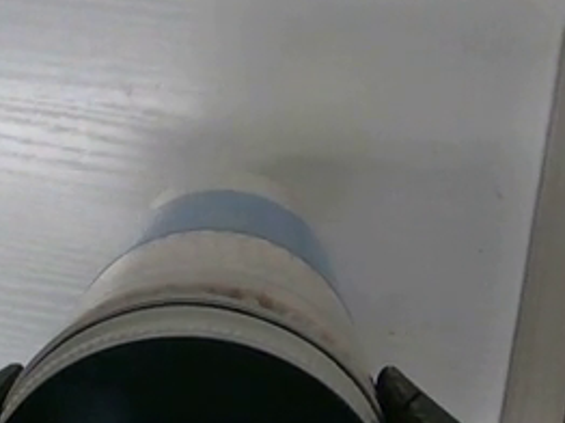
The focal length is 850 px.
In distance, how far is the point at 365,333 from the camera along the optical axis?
324mm

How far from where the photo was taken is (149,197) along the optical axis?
312 mm

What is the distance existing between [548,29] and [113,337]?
25.2 cm

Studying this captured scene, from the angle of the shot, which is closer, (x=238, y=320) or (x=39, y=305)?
(x=238, y=320)

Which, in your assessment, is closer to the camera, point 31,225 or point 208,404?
point 208,404

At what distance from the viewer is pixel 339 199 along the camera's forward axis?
31.6 centimetres

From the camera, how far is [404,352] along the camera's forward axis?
326mm

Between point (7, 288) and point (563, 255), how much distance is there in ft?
0.688

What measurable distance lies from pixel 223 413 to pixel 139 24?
0.225 meters

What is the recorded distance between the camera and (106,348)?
0.337ft

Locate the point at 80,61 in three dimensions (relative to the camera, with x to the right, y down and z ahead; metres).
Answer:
(-0.072, -0.053, 0.304)

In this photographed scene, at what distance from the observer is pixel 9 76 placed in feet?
0.995

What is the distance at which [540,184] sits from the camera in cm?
32.1

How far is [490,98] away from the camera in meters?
0.315

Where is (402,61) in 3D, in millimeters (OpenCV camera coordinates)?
(42, -53, 312)

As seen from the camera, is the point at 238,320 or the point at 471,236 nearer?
the point at 238,320

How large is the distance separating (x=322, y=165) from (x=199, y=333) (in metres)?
0.214
